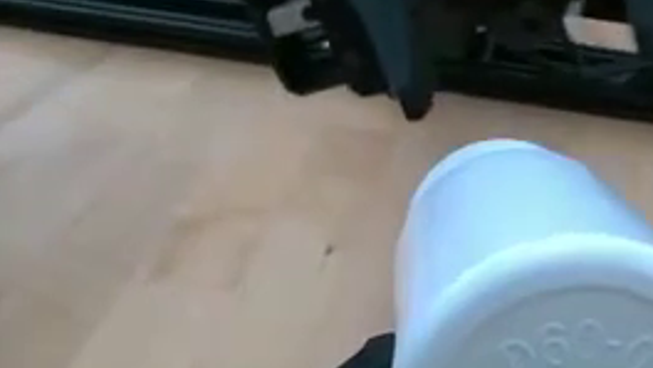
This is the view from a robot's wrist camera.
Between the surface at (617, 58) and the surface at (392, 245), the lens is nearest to the surface at (392, 245).
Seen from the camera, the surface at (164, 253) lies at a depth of 40.2 centimeters.
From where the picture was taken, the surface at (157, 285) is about 38.3 centimeters away.
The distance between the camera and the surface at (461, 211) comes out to 10.6 centimeters.
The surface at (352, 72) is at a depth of 27.5 centimeters.
